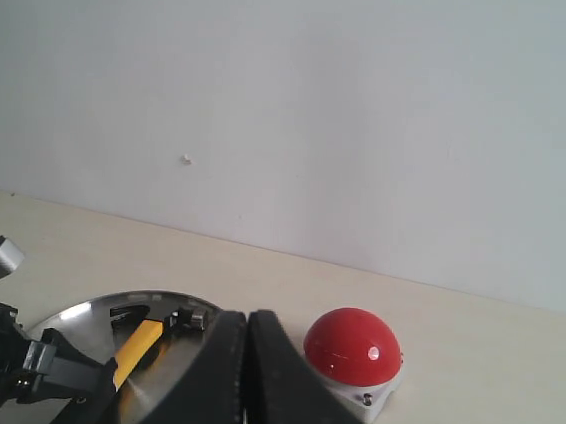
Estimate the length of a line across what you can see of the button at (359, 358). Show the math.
Physical size ≈ 9.6 cm
Edges: (317, 320), (394, 390)
Size in the image = √((394 − 317)² + (390 − 320)²) = 104 px
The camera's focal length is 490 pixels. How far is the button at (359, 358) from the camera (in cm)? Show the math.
Distance = focal length × physical size ÷ size in the image = 490 × 9.6 ÷ 104 = 45.2 cm
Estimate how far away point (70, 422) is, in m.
0.404
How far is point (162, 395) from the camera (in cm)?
47.8
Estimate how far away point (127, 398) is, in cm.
47.3
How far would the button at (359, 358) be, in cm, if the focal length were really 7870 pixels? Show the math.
Distance = focal length × physical size ÷ size in the image = 7870 × 9.6 ÷ 104 = 726.5 cm
